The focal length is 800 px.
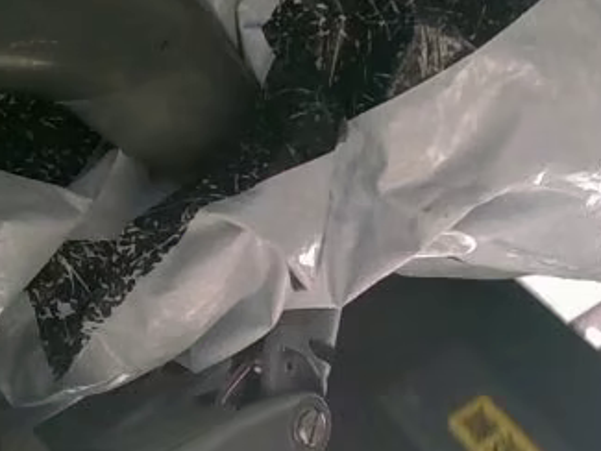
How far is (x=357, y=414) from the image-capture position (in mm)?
342

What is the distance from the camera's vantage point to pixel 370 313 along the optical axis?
14.67 inches

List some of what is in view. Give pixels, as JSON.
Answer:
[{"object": "wrapping", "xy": [507, 80]}]

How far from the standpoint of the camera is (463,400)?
1.121 feet

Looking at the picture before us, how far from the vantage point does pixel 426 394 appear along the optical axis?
34.5cm

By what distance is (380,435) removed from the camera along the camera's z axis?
33.6 cm
